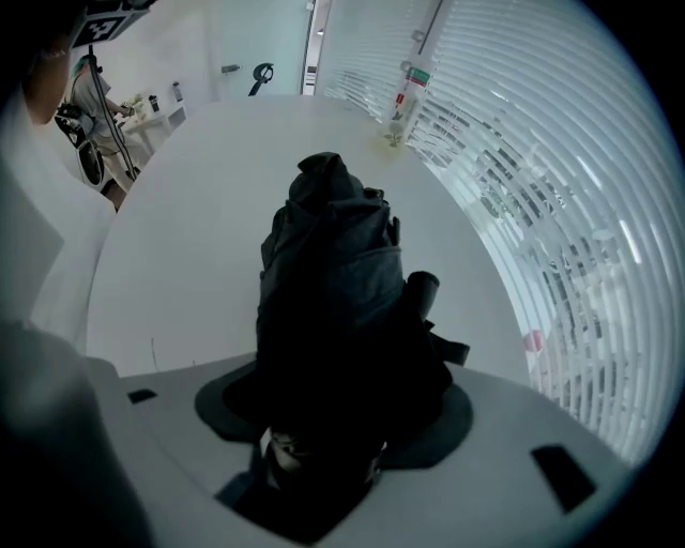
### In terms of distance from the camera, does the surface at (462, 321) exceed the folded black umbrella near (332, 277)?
yes

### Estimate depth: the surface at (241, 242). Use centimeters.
14.0

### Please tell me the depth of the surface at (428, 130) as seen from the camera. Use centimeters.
29.6

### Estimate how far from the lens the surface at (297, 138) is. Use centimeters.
24.1

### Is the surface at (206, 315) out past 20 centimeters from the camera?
no

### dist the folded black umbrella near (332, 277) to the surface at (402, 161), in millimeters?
318

